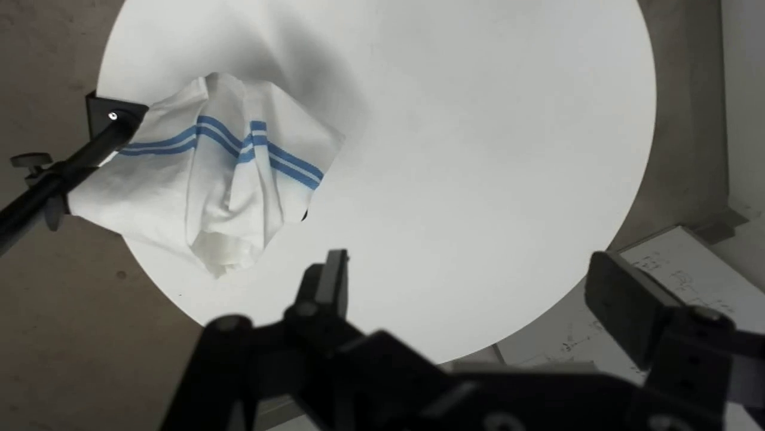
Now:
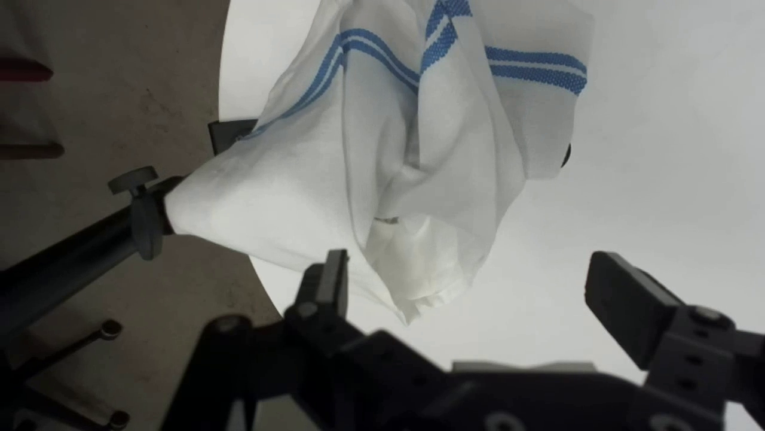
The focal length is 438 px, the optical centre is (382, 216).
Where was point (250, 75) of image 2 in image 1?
[128, 68]
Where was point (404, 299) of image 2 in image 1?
[217, 264]
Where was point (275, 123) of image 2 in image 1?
[147, 157]
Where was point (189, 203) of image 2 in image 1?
[85, 202]
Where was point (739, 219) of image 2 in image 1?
[445, 234]
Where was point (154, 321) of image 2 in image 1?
out of view
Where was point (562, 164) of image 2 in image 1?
[301, 219]
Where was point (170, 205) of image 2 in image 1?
[71, 199]
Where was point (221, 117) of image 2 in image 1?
[98, 93]
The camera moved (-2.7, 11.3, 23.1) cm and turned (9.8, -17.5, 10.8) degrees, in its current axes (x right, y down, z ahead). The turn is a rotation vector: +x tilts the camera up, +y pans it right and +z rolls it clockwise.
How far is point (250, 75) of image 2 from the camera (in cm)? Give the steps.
Same point in image 1: (128, 68)
Lens distortion: small
Corrected for the turn = (128, 68) rotated by (-9.8, 17.5, -10.8) degrees = (276, 191)
Disparity in y = 191 - 75 = 116 px
Pixels from centre = 191 - 216 = -25 px
Depth = (focal length · move down - pixels from centre · move ahead) / disparity = (438 · 11.3 - (-25) · 23.1) / 116 = (4949.4 - (-577.5)) / 116 = 5526.9 / 116 = 47.6 cm
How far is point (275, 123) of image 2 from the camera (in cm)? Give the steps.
Same point in image 1: (147, 157)
Lens distortion: small
Corrected for the turn = (147, 157) rotated by (-9.8, 17.5, -10.8) degrees = (300, 263)
Disparity in y = 263 - 123 = 140 px
Pixels from centre = 263 - 216 = 47 px
Depth = (focal length · move down - pixels from centre · move ahead) / disparity = (438 · 11.3 - 47 · 23.1) / 140 = (4949.4 - 1085.7) / 140 = 3863.7 / 140 = 27.6 cm
